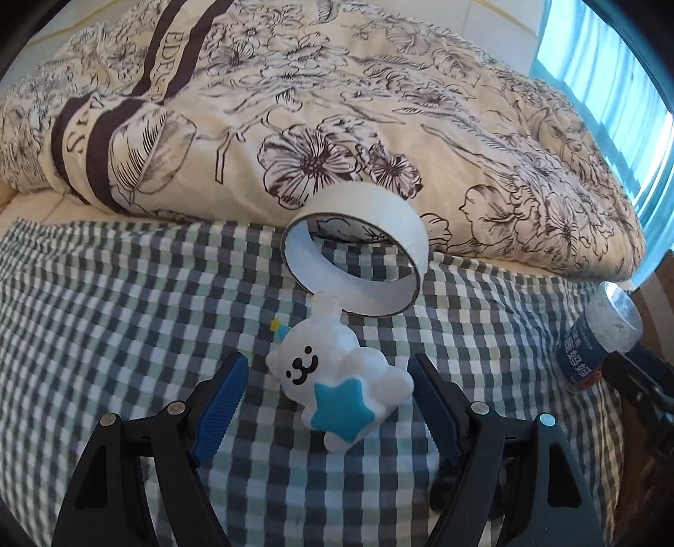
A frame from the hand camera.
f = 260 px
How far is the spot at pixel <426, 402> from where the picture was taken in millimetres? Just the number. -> 91
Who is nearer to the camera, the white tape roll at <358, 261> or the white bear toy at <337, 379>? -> white bear toy
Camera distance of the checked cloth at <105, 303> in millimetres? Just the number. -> 137
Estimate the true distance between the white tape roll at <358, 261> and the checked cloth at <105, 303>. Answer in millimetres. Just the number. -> 192
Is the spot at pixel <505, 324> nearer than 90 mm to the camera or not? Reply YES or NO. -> NO
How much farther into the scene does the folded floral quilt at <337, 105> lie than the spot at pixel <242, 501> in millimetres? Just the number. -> 109
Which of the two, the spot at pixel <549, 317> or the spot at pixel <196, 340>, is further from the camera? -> spot at pixel <549, 317>
